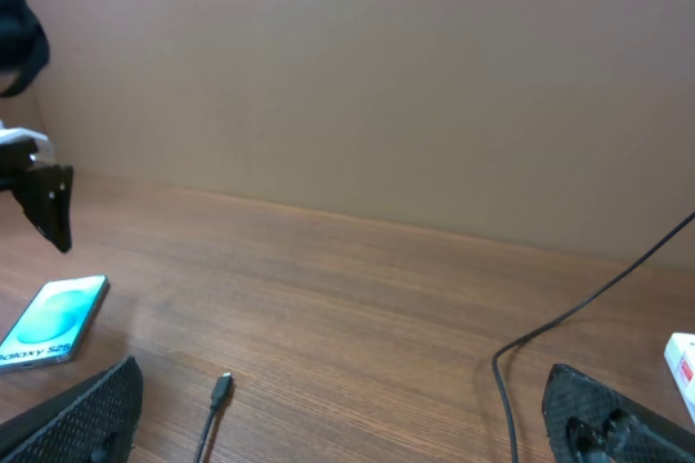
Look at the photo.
Prompt: Left or right of the claw is the phone?
Response: left

Prompt: If we only count the gripper's forward direction, how far is the phone from the fingertips in cm?
Response: 23.4 cm

